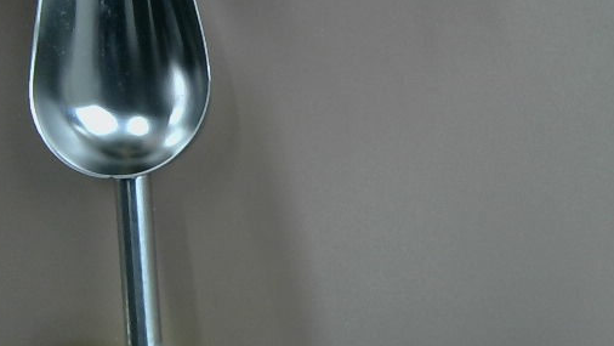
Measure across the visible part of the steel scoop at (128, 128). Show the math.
Real span: about 8.5 cm
Edge pixels: (33, 118), (194, 136)
Apparent span = sqrt((194 - 33)^2 + (136 - 118)^2) = 162 px
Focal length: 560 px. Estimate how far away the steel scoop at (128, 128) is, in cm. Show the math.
Depth = focal length * real span / apparent span = 560 * 8.5 / 162 = 29.4 cm
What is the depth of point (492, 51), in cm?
31.4
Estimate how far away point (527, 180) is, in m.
0.324
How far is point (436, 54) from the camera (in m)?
0.316
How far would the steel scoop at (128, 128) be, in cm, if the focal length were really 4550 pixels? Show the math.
Depth = focal length * real span / apparent span = 4550 * 8.5 / 162 = 238.7 cm
